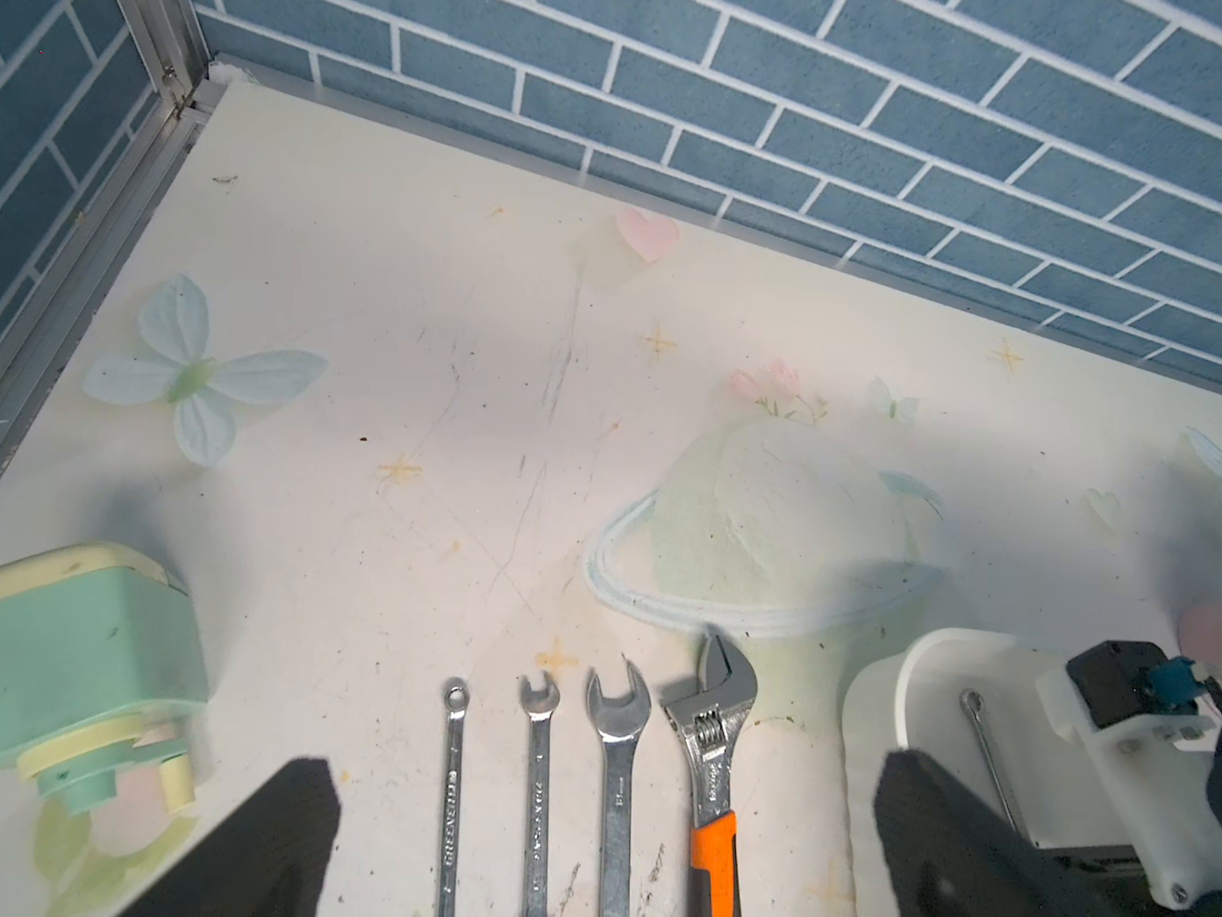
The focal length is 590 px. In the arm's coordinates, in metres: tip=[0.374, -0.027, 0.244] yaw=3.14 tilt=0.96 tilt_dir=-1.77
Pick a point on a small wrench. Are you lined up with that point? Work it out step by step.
Small wrench: at (456, 695)
Where the gripper would land if lowered straight down: (477, 746)
Error right in the picture ≈ -0.012 m
Error up in the picture ≈ 0.022 m
Picture right, in the arm's axes = (cos(yaw), sin(yaw)) = (cos(3.14), sin(3.14)) = (-1.000, 0.002)
Picture up, in the arm's axes = (-sin(yaw), cos(yaw)) = (-0.002, -1.000)
Move = error right × picture right + error up × picture up = -0.012 × (-1.000, 0.002) + 0.022 × (-0.002, -1.000) = (0.012, -0.022) m
Target = tip + move = (0.374, -0.027) + (0.012, -0.022) = (0.386, -0.049) m
Length of the move = √(0.012² + (-0.022)²) = 0.025 m
Lined up (within 0.02 m)? 0.025 ≥ 0.02, so no
